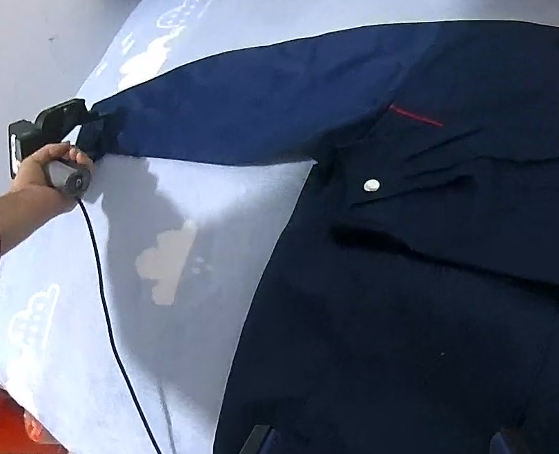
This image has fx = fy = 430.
Please estimate how far the surface at (214,275) lies from the surface at (290,130). A rough figure will do. Reply in plain English. The distance separating the surface at (214,275) and the surface at (290,130) is roughly 166 mm.
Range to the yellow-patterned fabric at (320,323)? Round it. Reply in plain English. No yellow-patterned fabric in view, so I can't say.
Could you estimate how far the pale blue cloud-print bedspread at (152,292) is from the camera? A rough figure will do. Reply in plain English. The pale blue cloud-print bedspread at (152,292) lies at roughly 455 mm from the camera.
